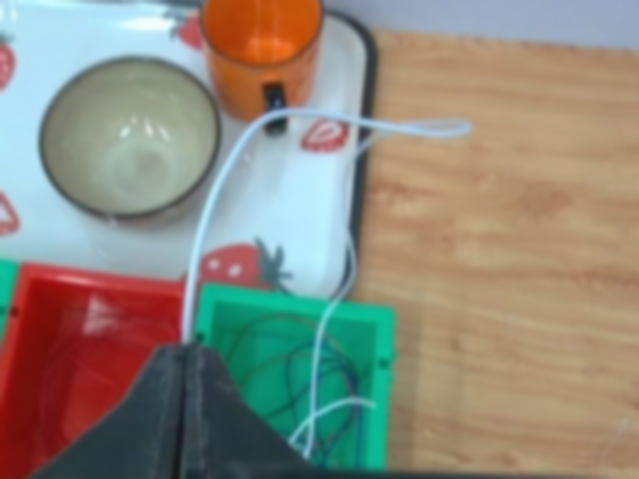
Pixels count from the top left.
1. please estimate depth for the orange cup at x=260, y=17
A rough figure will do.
54 centimetres.
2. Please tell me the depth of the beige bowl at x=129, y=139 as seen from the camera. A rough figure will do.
54 centimetres.
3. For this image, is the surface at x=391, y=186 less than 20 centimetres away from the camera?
No.
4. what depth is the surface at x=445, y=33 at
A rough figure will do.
61 centimetres.
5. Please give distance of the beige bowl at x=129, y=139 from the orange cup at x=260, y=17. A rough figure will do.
14 centimetres.
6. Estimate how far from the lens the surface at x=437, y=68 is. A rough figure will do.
60 centimetres.
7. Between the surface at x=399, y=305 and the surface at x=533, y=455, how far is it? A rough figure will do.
13 centimetres.
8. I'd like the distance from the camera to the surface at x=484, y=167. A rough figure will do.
57 centimetres.
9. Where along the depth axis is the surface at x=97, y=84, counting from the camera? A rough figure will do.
51 centimetres.
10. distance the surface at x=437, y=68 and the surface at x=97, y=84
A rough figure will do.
27 centimetres.
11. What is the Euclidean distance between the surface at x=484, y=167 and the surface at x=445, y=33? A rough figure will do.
12 centimetres.
